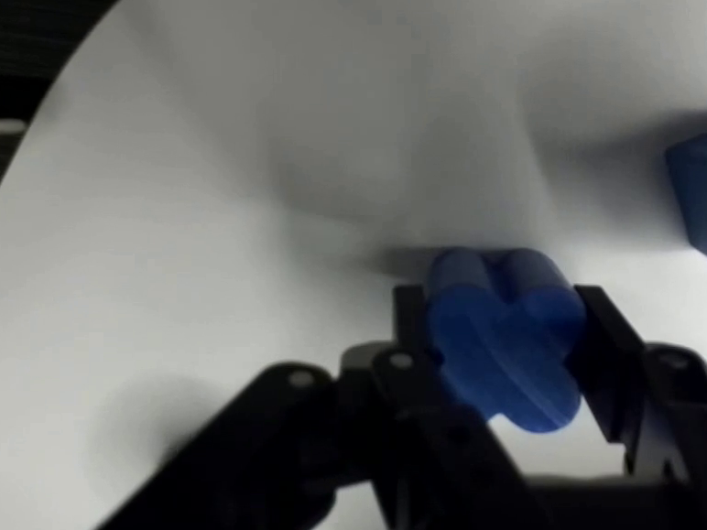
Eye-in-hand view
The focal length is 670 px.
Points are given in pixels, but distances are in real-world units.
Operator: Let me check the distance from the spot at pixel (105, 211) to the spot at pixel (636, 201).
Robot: ~15.6 cm
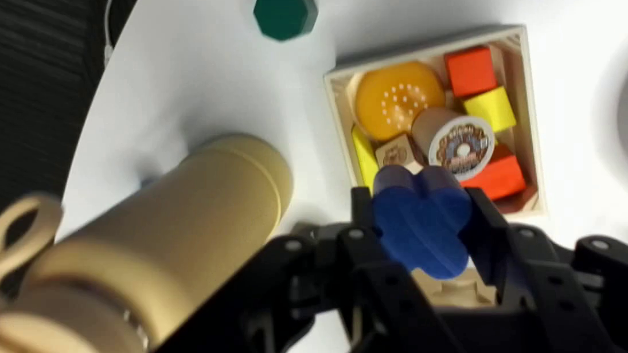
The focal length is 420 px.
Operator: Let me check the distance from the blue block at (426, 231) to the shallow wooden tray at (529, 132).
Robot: ~16.9 cm
